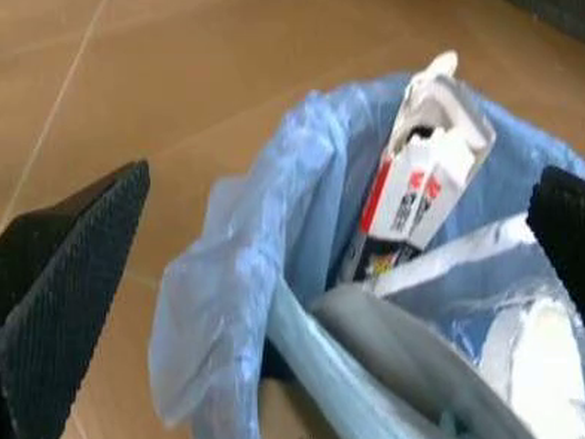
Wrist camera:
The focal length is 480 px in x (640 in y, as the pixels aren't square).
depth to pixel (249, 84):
0.555 m
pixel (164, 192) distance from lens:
0.459 m
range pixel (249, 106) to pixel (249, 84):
0.026 m
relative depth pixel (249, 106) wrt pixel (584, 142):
-0.192 m
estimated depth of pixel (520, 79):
0.747 m
